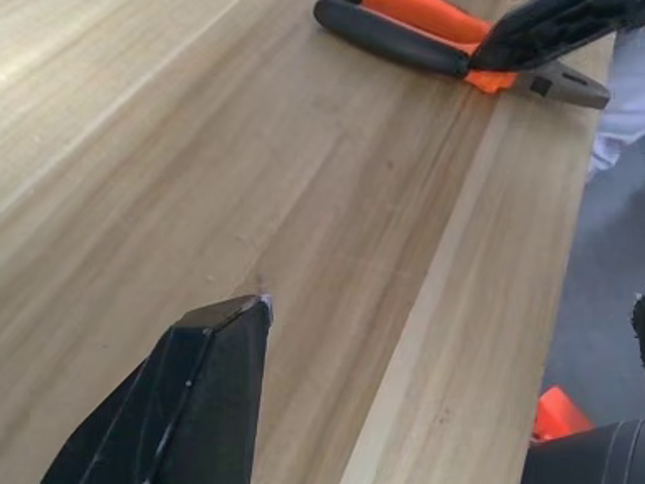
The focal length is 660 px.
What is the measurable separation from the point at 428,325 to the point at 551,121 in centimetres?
15.4

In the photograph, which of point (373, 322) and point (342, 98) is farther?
point (342, 98)

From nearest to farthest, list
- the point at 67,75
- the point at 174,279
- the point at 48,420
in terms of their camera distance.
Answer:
1. the point at 48,420
2. the point at 174,279
3. the point at 67,75

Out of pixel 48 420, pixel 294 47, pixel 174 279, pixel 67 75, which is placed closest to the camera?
pixel 48 420

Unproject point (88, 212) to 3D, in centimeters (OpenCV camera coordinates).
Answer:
(-7.8, -1.0, 23.0)

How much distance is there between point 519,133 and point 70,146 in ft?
0.66

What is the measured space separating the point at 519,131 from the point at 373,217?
107mm

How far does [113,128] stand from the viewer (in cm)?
25.6

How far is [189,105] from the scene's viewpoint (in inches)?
10.75

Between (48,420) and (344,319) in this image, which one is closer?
(48,420)

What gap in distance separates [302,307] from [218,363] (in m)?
0.15

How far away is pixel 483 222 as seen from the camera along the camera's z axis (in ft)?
0.89

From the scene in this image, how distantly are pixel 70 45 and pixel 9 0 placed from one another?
0.113 ft

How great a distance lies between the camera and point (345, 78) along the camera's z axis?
1.009 feet

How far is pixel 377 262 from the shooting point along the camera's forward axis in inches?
9.65

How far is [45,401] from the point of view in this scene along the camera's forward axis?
18.9 centimetres

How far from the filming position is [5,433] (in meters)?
0.18

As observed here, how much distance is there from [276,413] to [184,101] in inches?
5.36

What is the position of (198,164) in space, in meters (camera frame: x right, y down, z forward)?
(-0.046, -0.029, 0.254)

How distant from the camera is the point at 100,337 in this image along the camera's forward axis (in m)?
0.20

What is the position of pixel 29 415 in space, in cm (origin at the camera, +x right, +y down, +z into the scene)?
(-7.9, 4.7, 18.6)

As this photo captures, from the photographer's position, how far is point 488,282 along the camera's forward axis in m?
0.25
